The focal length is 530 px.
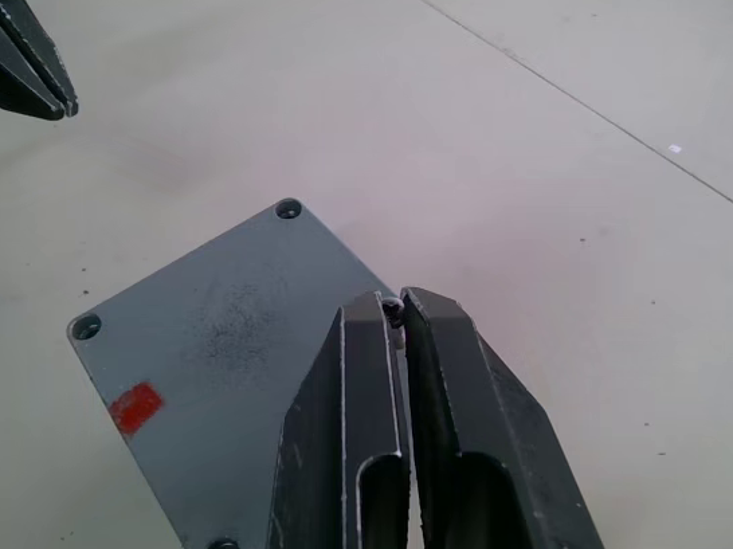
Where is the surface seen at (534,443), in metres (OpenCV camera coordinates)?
(0.020, 0.020, 0.064)

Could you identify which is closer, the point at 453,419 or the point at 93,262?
the point at 453,419

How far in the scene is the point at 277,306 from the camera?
0.427 ft

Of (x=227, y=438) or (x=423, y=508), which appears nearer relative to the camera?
(x=423, y=508)

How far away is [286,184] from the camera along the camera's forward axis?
0.752 feet

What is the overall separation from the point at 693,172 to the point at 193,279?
0.705ft

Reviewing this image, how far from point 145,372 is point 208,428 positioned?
0.022 meters

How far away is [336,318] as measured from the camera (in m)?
0.095

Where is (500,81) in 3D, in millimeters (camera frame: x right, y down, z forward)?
(69, -101, 279)

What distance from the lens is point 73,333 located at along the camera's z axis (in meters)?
0.128

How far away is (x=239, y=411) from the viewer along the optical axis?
0.115 m

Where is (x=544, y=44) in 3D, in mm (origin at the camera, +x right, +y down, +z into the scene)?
(100, -129, 301)

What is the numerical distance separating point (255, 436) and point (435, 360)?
0.055m

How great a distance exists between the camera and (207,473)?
108 millimetres

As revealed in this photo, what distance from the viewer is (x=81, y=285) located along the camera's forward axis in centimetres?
20.1

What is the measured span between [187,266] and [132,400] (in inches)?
1.49

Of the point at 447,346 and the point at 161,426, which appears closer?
the point at 447,346

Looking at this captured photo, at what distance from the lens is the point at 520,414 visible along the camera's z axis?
0.221 feet

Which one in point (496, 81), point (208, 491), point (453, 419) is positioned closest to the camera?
point (453, 419)

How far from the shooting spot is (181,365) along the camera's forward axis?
4.79 inches

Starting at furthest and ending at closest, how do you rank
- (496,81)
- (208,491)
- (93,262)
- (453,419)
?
(496,81) → (93,262) → (208,491) → (453,419)

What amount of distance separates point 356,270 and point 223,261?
35 millimetres

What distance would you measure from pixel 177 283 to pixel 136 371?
0.025m
